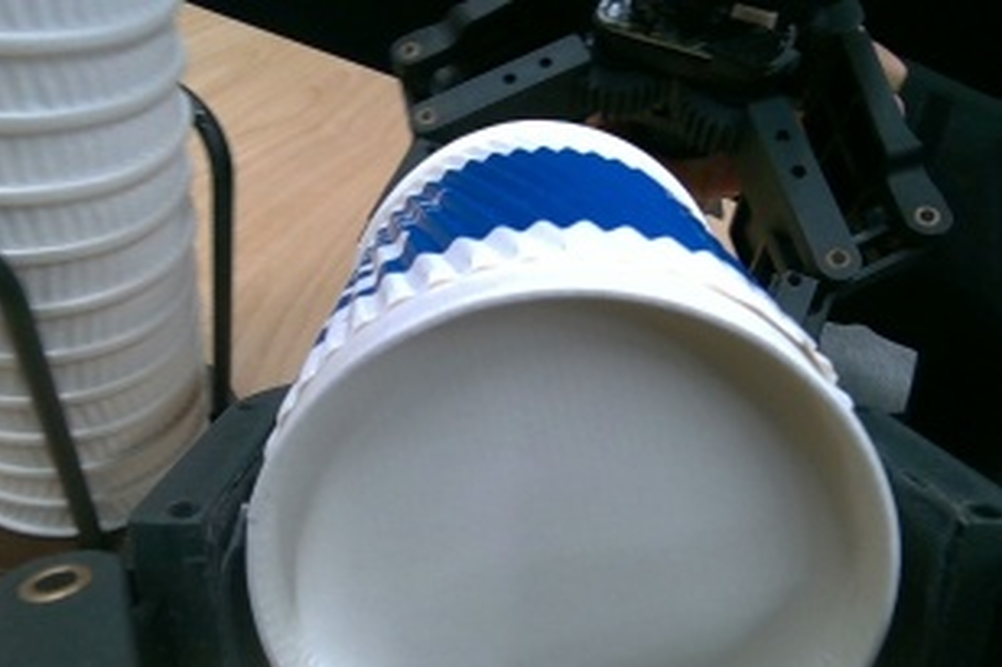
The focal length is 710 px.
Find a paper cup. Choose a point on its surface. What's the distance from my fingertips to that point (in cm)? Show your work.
Where the fingertips would meet: pixel (533, 430), depth ≈ 11.2 cm
Paper cup: pixel (577, 544), depth ≈ 7.2 cm
Forward = object depth − fingertip depth = 7.2 − 11.2 = -4.0 cm
Right of the fingertips ≈ 0.1 cm
Down from the fingertips ≈ 0.9 cm
Distance = √(forward² + right² + down²) = √((-4.0)² + 0.1² + 0.9²) = 4.1 cm
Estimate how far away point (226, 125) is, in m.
0.436
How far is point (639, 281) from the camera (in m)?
0.060
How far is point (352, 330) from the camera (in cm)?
6.7
